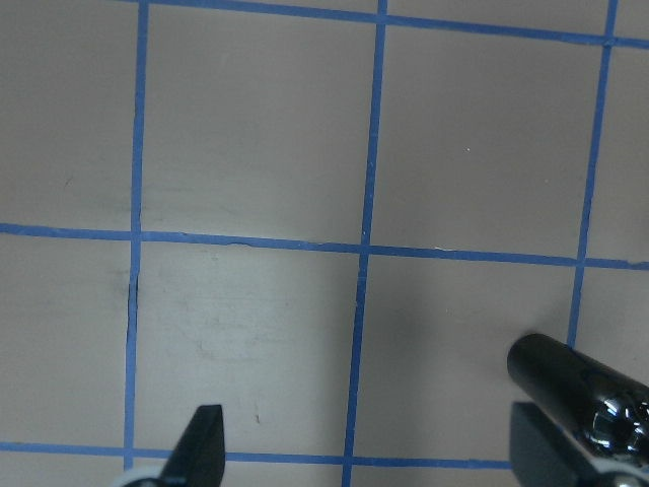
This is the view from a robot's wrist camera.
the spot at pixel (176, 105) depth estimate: 48.2 cm
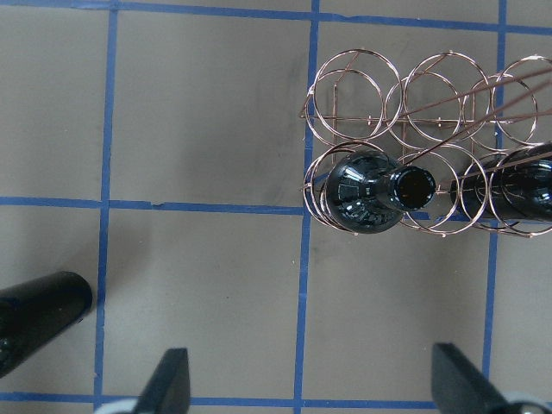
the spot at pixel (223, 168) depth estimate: 48.7 cm
